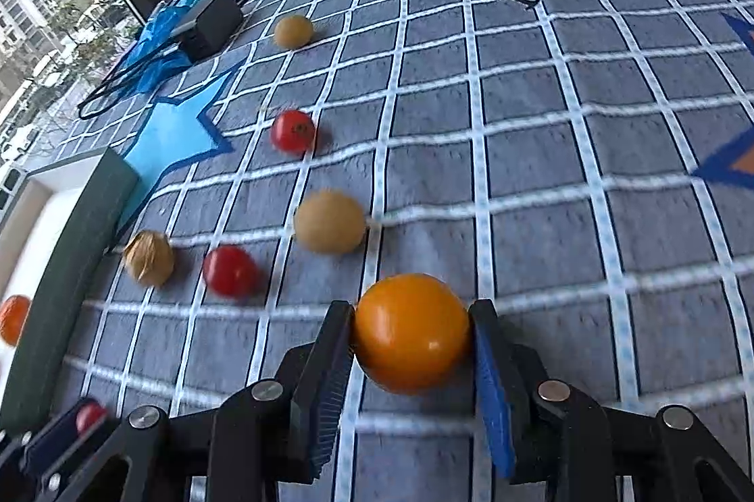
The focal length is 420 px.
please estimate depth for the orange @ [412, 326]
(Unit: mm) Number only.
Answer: 103
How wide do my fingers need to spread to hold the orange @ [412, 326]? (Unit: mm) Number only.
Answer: 32
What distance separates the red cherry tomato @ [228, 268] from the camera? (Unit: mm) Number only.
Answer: 154
